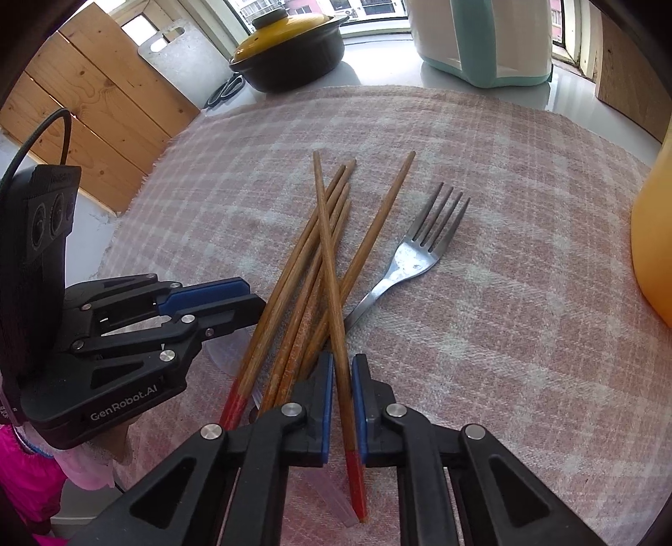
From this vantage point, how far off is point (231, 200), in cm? 21.3 cm
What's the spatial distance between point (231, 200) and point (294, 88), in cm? 20.3 cm
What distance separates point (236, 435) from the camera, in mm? 68 mm
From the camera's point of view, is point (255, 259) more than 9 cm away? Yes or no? yes
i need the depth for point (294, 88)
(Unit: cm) 26.7 cm
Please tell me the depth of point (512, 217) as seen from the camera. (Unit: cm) 12.4 cm
